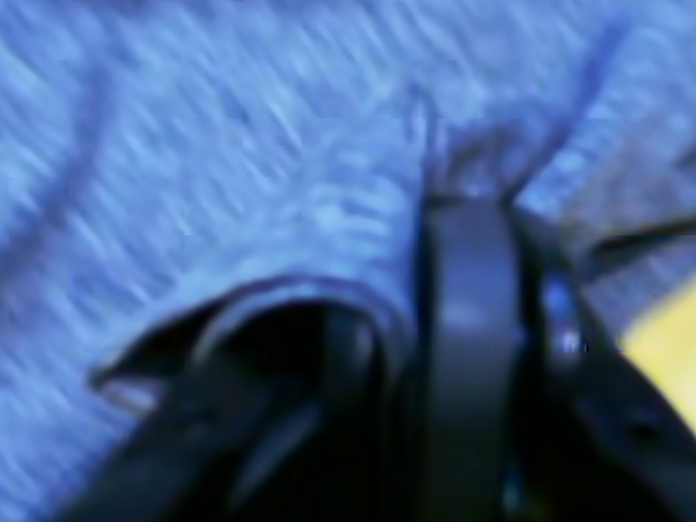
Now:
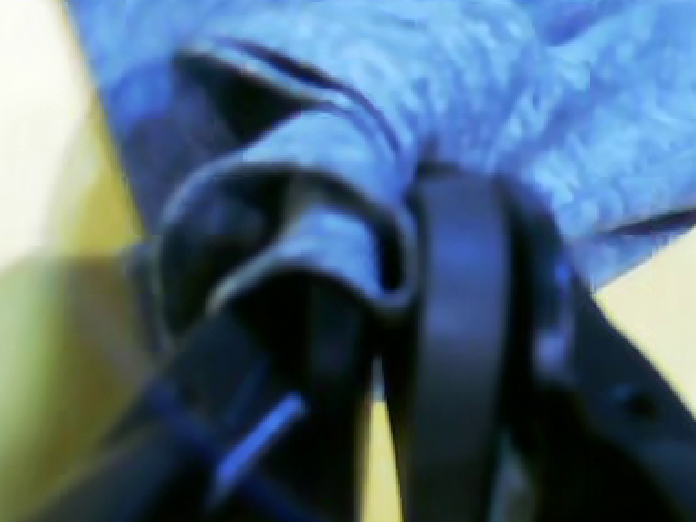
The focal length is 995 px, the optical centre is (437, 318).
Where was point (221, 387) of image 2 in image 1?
on the gripper
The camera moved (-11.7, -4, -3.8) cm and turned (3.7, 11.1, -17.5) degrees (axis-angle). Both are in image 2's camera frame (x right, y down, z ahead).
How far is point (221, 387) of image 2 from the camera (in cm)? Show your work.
Same point in image 1: it moves with the camera, so can't triangulate
Estimated depth ≈ 8.9 cm
